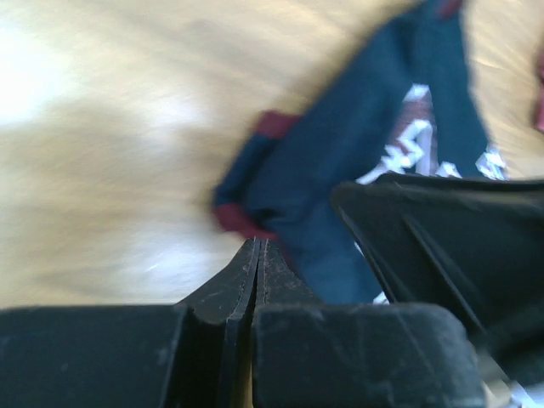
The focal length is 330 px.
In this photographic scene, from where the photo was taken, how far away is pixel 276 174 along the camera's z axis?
0.218 m

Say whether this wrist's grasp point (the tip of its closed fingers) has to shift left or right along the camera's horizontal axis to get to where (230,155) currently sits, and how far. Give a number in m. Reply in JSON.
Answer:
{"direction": "left", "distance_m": 0.022}

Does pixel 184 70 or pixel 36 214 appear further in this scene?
pixel 184 70

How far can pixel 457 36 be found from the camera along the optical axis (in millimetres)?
292

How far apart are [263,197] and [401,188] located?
0.314ft

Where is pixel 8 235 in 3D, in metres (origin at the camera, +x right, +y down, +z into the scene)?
(-0.126, 0.013, 0.156)

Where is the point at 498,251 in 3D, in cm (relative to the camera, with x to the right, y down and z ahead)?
(7.9, 1.5, 11.6)

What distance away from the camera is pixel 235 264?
10.9 cm

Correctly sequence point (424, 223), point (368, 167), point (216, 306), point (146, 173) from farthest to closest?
1. point (368, 167)
2. point (146, 173)
3. point (424, 223)
4. point (216, 306)

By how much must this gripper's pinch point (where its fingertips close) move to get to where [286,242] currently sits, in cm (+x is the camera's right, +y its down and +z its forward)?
(1.4, 0.6, 7.3)

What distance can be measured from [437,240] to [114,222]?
0.525ft

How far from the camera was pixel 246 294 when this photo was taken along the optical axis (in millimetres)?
85

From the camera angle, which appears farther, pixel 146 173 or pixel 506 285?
pixel 146 173

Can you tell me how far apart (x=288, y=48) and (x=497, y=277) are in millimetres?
180

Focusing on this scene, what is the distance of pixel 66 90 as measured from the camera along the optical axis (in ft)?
0.517

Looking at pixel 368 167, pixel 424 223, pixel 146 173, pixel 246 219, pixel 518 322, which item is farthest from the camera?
pixel 368 167

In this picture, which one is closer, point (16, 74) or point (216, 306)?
point (216, 306)

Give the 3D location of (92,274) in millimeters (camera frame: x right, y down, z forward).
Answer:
(-99, 36, 180)

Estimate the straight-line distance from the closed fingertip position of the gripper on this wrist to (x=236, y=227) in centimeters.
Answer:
6.8

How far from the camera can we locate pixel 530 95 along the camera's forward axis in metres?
0.423

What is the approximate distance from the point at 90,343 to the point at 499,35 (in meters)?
0.461

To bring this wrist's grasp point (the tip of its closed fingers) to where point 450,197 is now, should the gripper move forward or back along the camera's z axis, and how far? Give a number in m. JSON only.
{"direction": "back", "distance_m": 0.020}

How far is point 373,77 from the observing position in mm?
235

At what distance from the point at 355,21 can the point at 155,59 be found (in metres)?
0.154

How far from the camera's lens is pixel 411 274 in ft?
0.441

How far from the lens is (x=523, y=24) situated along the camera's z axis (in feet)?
1.240

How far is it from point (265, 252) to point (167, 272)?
10.5 centimetres
